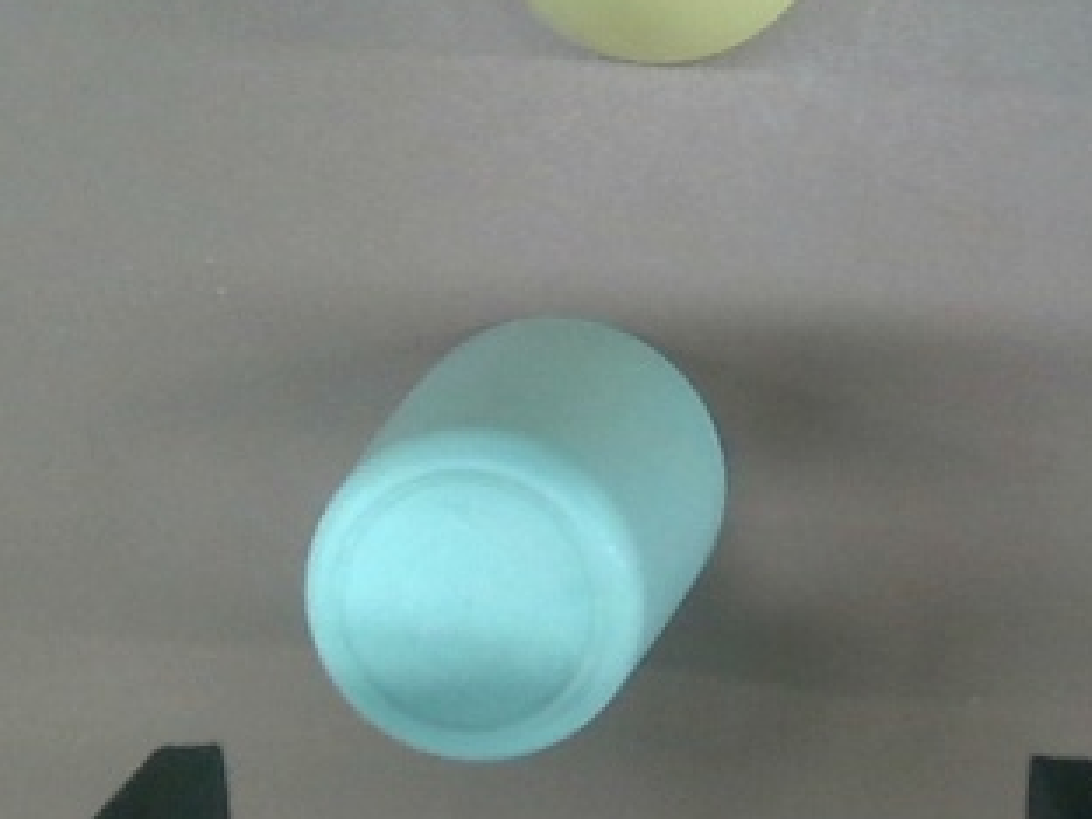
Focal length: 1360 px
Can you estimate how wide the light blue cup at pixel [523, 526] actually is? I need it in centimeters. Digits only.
5.7
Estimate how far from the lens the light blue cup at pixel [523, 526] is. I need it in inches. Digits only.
8.5
